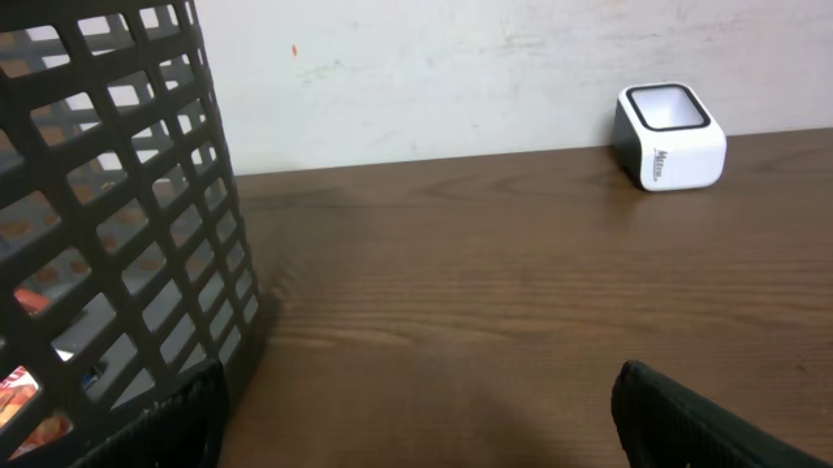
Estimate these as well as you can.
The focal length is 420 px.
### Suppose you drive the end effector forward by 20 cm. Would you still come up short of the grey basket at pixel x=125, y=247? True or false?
False

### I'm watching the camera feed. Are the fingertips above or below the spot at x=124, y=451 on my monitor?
Above

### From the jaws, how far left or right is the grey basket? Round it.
Left by 13 cm

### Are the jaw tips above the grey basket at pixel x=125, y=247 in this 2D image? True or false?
False

